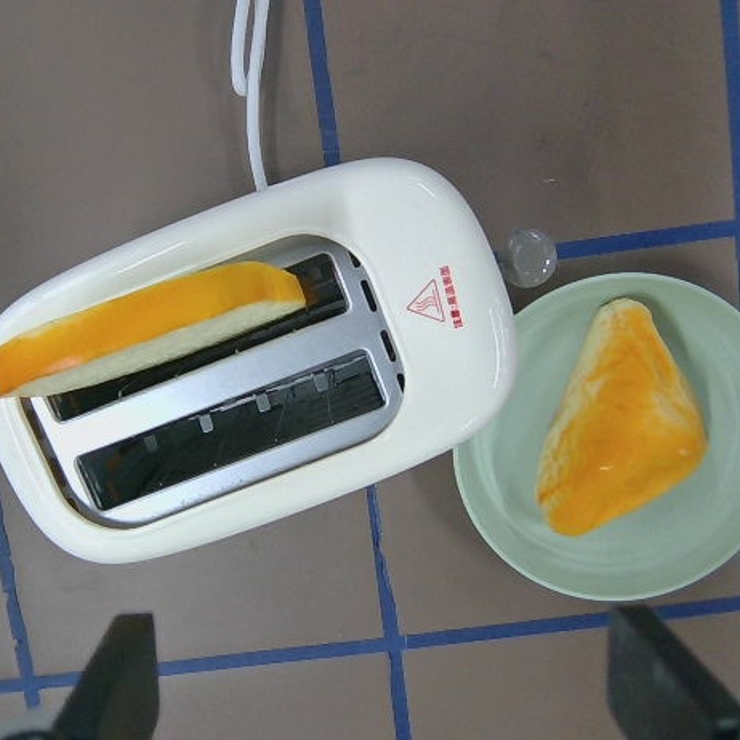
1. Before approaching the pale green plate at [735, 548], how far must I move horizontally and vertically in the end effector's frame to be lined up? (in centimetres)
Right 24 centimetres, down 9 centimetres
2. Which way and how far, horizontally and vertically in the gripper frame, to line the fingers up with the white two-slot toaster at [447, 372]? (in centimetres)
Right 4 centimetres, up 4 centimetres
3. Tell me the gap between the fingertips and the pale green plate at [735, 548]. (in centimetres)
38 centimetres
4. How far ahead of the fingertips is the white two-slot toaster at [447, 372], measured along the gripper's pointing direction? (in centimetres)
14 centimetres
